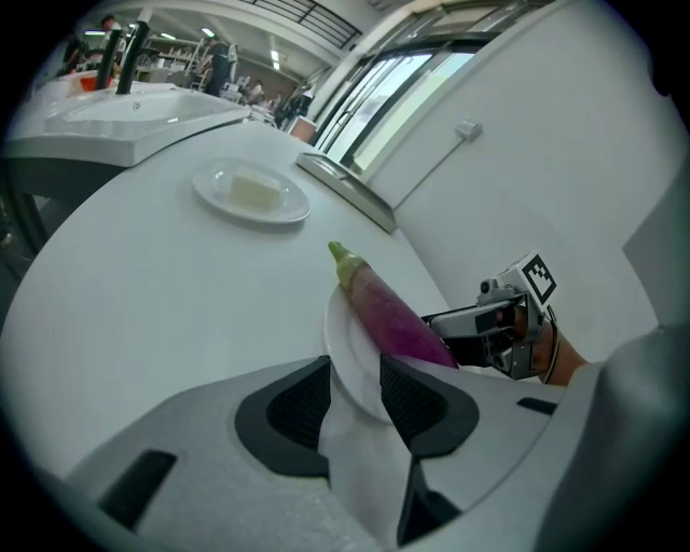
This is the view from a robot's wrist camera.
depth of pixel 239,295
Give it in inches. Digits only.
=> 4.0
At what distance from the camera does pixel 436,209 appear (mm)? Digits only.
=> 559
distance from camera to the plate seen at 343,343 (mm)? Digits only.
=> 126
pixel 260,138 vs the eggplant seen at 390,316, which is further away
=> pixel 260,138
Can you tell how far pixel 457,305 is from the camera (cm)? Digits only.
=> 45.2
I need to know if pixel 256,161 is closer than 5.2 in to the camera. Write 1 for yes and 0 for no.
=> 0
